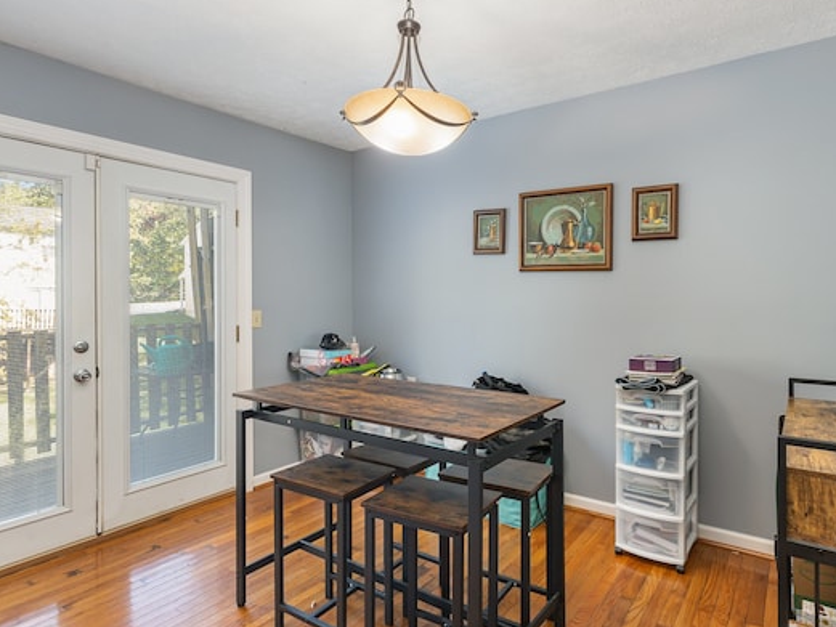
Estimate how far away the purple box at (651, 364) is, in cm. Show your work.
Opposite edges: (628, 363), (682, 364)
Actual size ≈ 27.2 cm
Apparent size = √((682 - 628)² + (364 - 363)²) = 54 px
Focal length ≈ 500 px
Depth = focal length × actual size / apparent size = 500 × 27.2 / 54 = 251.9 cm
